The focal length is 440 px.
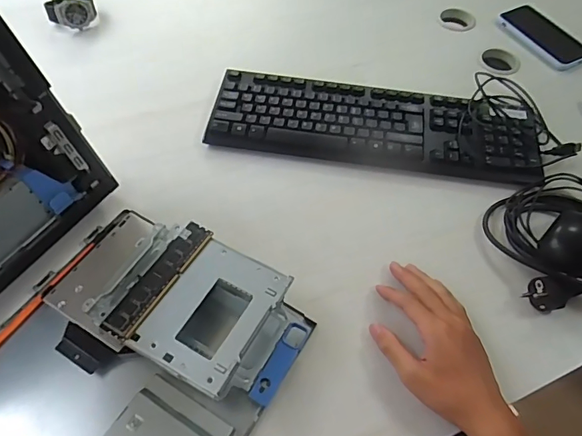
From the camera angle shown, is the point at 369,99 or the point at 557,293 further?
the point at 369,99

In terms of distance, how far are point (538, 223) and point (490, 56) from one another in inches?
13.58

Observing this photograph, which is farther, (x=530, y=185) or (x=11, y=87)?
(x=530, y=185)

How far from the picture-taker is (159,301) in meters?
0.427

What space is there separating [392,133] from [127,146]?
35.2cm

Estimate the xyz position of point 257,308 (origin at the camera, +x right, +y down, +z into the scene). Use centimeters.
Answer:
(-3.1, 8.5, 42.0)

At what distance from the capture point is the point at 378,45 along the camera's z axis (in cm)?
71.6

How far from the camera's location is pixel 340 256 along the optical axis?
53.2cm

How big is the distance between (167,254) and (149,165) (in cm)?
18.0

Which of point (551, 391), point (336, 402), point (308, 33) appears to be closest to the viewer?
point (336, 402)

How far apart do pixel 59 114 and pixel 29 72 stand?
45 mm

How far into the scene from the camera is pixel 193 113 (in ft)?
2.047

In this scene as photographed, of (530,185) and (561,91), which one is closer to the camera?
(530,185)

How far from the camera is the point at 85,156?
19.34 inches

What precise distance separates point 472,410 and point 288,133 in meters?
0.386

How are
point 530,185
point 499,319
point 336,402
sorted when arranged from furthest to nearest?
point 530,185
point 499,319
point 336,402

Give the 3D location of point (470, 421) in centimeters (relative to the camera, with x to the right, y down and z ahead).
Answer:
(15.6, 17.7, 37.7)

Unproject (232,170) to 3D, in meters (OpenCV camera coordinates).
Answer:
(-0.076, -0.062, 0.582)

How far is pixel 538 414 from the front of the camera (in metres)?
1.092

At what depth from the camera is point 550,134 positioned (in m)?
0.612

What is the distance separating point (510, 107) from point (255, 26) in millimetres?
429

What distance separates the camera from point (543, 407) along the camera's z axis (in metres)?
1.090

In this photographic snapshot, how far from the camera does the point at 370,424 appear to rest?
0.413 m
